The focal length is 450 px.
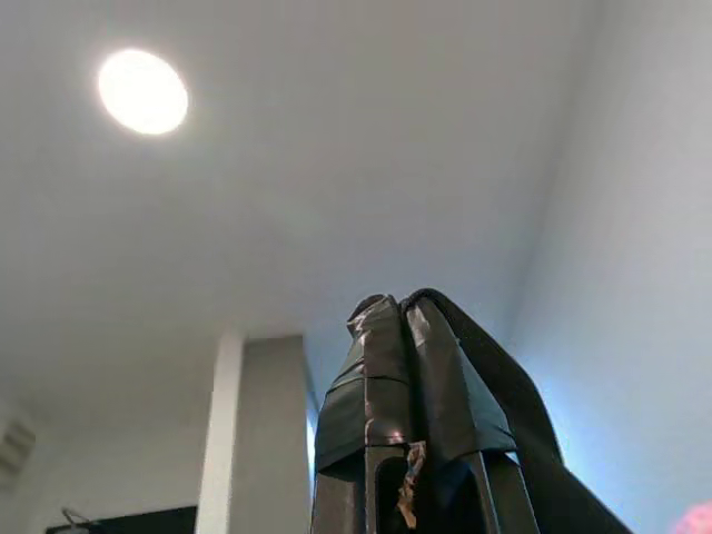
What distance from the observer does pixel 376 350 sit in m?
0.075

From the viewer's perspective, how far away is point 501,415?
6.6cm

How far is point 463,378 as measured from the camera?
6.8cm

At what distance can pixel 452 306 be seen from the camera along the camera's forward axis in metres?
0.092

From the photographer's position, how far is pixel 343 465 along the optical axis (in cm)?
6.2

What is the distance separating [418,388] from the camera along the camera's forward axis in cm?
6.9

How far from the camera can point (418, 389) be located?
6.8cm

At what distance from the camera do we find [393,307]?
0.090 metres

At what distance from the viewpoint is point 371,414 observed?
0.211 feet
